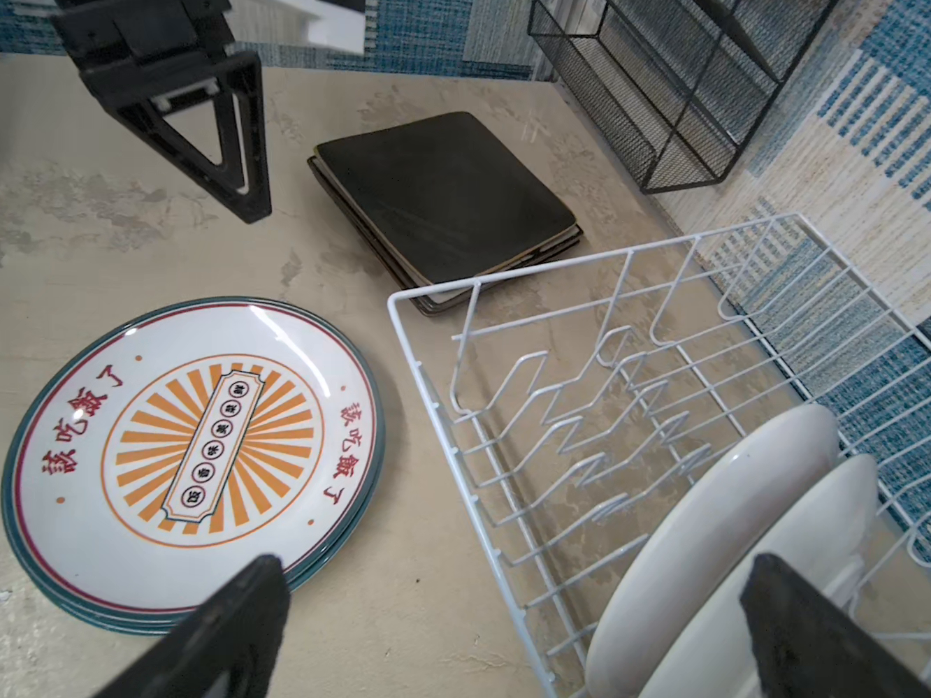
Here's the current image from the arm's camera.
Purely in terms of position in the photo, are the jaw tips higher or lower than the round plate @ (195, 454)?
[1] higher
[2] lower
2
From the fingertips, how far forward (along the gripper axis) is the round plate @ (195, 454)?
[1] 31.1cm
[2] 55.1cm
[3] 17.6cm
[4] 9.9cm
3
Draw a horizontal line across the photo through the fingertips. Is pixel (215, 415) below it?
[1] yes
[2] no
2
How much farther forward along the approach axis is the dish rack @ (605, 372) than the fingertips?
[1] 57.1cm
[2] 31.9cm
2
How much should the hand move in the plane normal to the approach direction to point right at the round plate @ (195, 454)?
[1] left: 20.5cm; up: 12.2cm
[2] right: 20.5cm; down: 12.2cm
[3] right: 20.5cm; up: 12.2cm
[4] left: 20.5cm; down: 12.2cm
4
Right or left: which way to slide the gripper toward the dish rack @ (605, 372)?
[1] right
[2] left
1
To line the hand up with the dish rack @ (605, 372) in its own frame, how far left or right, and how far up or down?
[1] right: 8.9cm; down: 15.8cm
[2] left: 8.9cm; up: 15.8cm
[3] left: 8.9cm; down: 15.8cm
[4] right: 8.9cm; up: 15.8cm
1
